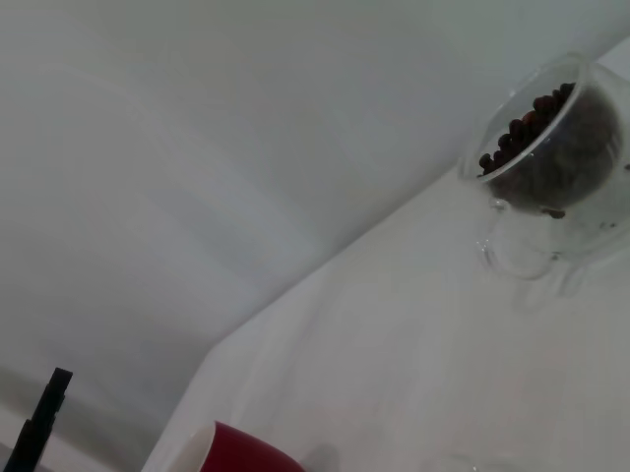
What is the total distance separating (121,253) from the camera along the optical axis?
0.911 metres

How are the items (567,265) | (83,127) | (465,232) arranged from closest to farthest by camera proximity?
(567,265), (465,232), (83,127)

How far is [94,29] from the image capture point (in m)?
0.630

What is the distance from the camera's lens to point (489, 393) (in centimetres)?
32.1

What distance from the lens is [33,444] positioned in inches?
23.93

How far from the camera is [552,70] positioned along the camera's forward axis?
0.340 meters

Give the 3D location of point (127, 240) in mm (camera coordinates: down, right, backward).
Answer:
(5, -286, -883)

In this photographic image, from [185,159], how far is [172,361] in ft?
1.669

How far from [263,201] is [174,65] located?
189mm

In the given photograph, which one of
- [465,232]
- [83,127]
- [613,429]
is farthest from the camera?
[83,127]

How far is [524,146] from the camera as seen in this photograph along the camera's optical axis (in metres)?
0.318

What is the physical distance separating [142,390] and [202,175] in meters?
0.672

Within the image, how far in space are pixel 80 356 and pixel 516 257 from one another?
1069mm

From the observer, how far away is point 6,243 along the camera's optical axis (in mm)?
1004

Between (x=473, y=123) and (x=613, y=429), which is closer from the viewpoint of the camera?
(x=613, y=429)

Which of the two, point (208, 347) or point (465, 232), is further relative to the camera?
point (208, 347)

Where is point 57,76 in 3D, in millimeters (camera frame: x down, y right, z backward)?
(-186, -304, -694)

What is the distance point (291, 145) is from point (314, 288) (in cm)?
17.8

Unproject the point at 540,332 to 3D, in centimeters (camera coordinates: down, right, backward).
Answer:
(5.0, 11.6, -31.7)

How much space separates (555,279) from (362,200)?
1.182 ft

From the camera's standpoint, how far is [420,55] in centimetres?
53.6

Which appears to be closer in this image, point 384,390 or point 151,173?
point 384,390

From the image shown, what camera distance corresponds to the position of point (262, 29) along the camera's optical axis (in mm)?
569
